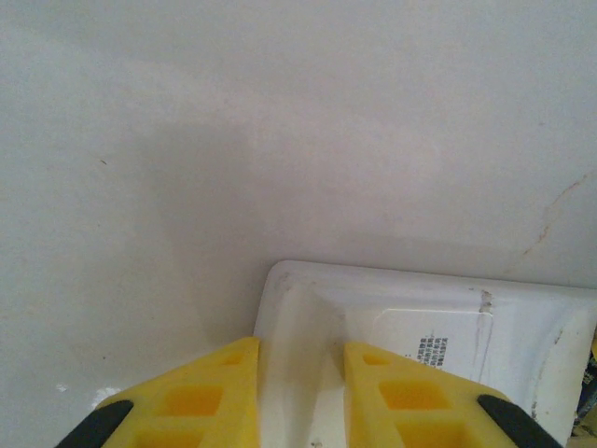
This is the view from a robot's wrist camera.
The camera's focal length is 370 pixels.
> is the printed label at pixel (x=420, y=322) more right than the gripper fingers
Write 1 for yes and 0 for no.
1
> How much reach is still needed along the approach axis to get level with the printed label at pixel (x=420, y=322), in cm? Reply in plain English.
For the fingertips to be even with the printed label at pixel (x=420, y=322), the arm must advance 0.9 centimetres.
